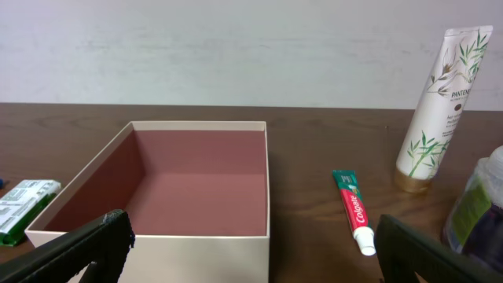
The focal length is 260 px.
**Question:** State whether the upright lotion tube appears left or right of the gripper.
**Answer:** Right!

**Question:** Would the hand remain short of the toothpaste following a 4 in forward move along its axis? Reply YES or NO.
**Answer:** YES.

